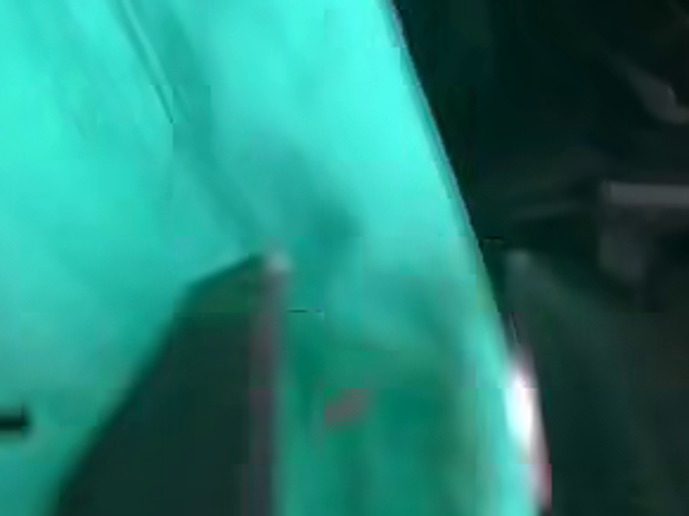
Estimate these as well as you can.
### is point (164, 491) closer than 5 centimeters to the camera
no

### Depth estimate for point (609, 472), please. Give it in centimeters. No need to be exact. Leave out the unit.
8

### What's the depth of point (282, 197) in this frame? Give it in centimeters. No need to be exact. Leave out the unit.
10

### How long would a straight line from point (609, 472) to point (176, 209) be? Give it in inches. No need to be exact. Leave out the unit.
2

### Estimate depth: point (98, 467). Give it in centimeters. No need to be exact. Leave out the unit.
7

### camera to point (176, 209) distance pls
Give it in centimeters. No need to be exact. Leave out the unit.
11

